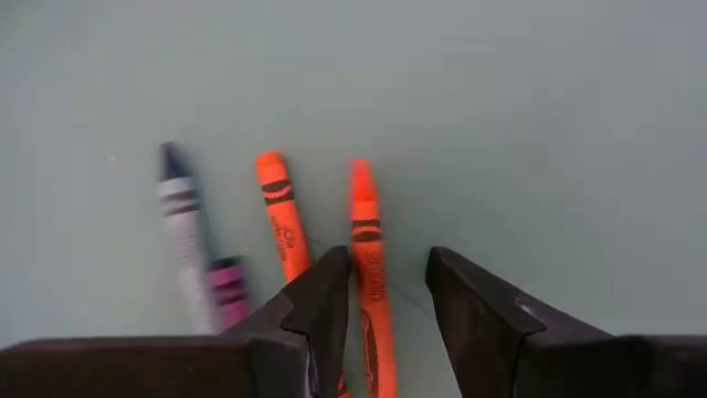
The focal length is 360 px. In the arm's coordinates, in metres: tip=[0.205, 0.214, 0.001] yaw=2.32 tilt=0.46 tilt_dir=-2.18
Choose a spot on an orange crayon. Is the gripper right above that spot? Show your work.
Orange crayon: at (370, 275)
Where the gripper would land: (390, 263)
Gap right in the picture ≈ -0.006 m
Gap up in the picture ≈ -0.004 m
Picture right, in the arm's axes = (cos(yaw), sin(yaw)) = (cos(2.32), sin(2.32)) = (-0.681, 0.732)
Picture up, in the arm's axes = (-sin(yaw), cos(yaw)) = (-0.732, -0.681)
Move = gap right · picture right + gap up · picture up = -0.006 · (-0.681, 0.732) + (-0.004) · (-0.732, -0.681) = (0.007, -0.002) m
Goal = tip + move = (0.205, 0.214) + (0.007, -0.002) = (0.212, 0.212) m
Distance to move = √(0.007² + (-0.002)²) = 0.007 m
Lined up (within 0.02 m)? 0.007 < 0.02, so yes
